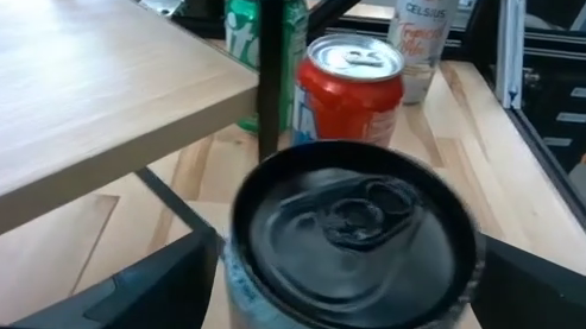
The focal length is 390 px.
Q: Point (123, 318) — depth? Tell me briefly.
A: The camera is 0.060 m from point (123, 318).
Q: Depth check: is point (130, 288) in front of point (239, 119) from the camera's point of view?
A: yes
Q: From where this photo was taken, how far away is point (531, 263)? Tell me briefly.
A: Looks like 0.080 m.
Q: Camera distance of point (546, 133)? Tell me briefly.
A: Close to 0.565 m.
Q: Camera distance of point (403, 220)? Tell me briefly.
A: Approximately 0.086 m.
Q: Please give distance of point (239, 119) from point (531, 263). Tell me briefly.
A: Roughly 0.100 m.
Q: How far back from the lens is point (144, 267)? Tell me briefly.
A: Somewhere near 0.078 m.
